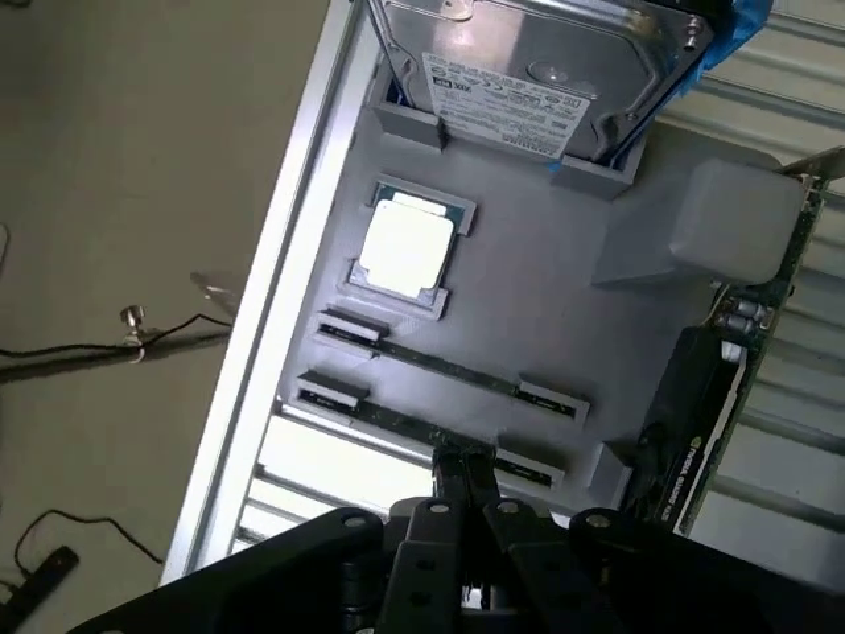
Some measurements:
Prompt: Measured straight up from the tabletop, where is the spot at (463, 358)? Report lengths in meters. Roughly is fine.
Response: Roughly 0.00 meters

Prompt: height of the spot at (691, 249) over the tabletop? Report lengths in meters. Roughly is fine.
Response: Roughly 0.13 meters

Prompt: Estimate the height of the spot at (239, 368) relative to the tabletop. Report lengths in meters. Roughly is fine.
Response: Roughly 0.00 meters

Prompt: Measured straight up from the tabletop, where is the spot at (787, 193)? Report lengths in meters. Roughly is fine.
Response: Roughly 0.13 meters

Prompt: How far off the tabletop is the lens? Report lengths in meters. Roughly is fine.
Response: Roughly 0.28 meters

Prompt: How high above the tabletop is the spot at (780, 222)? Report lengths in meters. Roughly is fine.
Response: Roughly 0.13 meters

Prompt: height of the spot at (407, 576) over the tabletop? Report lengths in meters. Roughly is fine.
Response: Roughly 0.20 meters

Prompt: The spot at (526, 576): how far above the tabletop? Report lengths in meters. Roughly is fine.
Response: Roughly 0.20 meters

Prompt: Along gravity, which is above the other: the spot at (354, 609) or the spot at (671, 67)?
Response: The spot at (354, 609)

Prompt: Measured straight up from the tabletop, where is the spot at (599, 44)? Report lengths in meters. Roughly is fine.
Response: Roughly 0.13 meters

